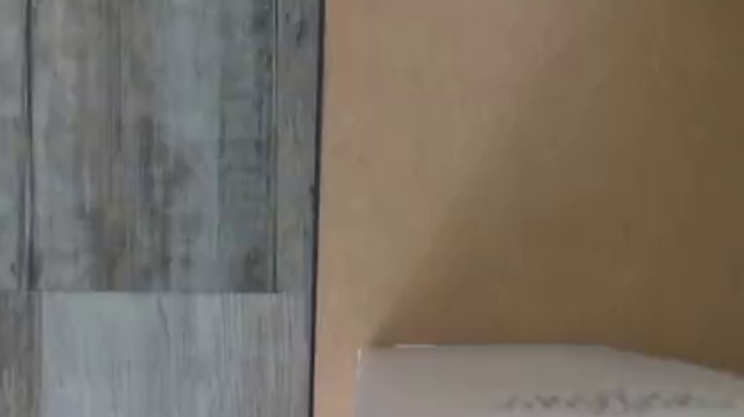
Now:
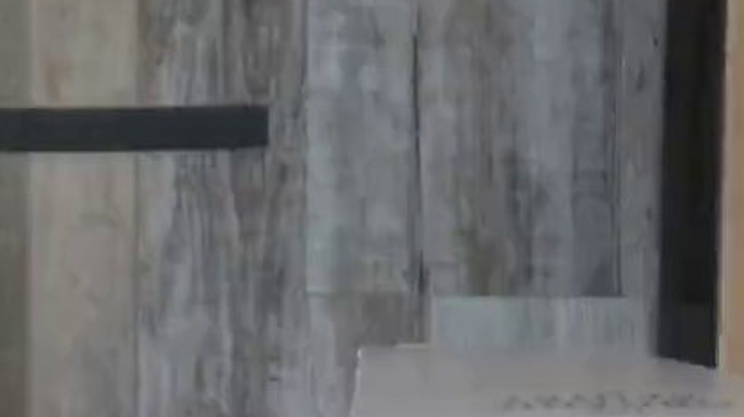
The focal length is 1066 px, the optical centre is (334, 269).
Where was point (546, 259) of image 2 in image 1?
[186, 247]
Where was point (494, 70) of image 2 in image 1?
[123, 18]
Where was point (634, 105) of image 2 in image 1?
[293, 61]
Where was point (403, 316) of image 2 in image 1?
[9, 315]
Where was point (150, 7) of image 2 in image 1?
out of view
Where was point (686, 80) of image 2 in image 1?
hidden
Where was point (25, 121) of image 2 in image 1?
out of view
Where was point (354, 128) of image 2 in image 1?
out of view
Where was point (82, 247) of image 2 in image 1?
out of view
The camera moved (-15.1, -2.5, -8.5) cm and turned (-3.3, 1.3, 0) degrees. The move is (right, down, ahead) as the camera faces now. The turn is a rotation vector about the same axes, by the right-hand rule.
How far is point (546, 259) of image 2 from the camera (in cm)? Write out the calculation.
Same point in image 1: (186, 247)
Lens distortion: small
Without the rotation = (186, 247) rotated by (3.3, -1.3, 0) degrees = (161, 185)
Disparity in x = 161 - 546 = -385 px
Pixels from centre = 161 - 334 = -173 px
Depth = (focal length * move right - pixels from centre * move ahead) / disparity = (1066 * (-15.1) - (-173) * (-8.5)) / (-385) = (-16096.6 - 1470.5) / (-385) = -17567.1 / (-385) = 45.6 cm
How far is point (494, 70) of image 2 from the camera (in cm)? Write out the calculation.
Same point in image 1: (123, 18)
Lens distortion: small
Without the rotation = (123, 18) rotated by (3.3, -1.3, 0) degrees = (94, -49)
Disparity in x = 94 - 494 = -400 px
Pixels from centre = 94 - 334 = -240 px
Depth = (focal length * move right - pixels from centre * move ahead) / disparity = (1066 * (-15.1) - (-240) * (-8.5)) / (-400) = (-16096.6 - 2040) / (-400) = -18136.6 / (-400) = 45.3 cm
